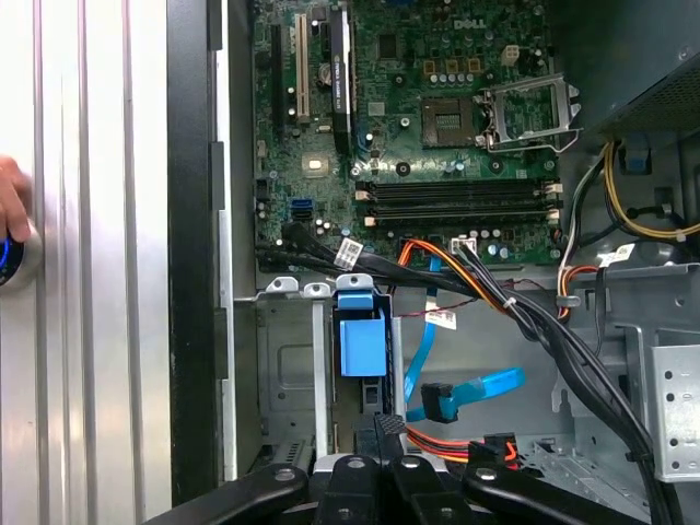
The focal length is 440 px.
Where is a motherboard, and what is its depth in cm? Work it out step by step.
Pixel: (409, 114)
Edges: (256, 132), (570, 132)
Apparent span = 570 - 256 = 314 px
Real span: about 24.4 cm
Depth = focal length * real span / apparent span = 440 * 24.4 / 314 = 34.2 cm
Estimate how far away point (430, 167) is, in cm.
35.1
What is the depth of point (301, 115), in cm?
34.0
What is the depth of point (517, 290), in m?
0.349
